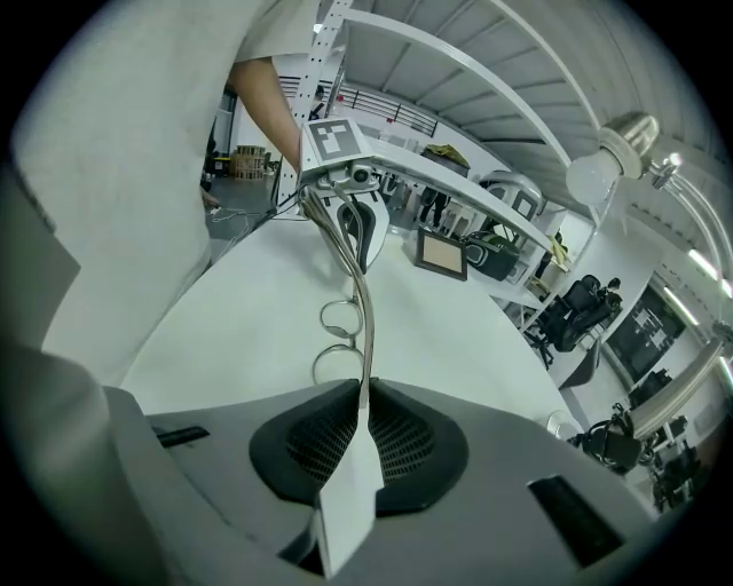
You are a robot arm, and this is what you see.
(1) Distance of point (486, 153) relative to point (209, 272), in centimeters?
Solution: around 477.0 centimeters
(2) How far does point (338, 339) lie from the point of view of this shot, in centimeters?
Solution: around 18.8 centimeters
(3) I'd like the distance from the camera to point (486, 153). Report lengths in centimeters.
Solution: around 267.8 centimeters
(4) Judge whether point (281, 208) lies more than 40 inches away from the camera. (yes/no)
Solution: no
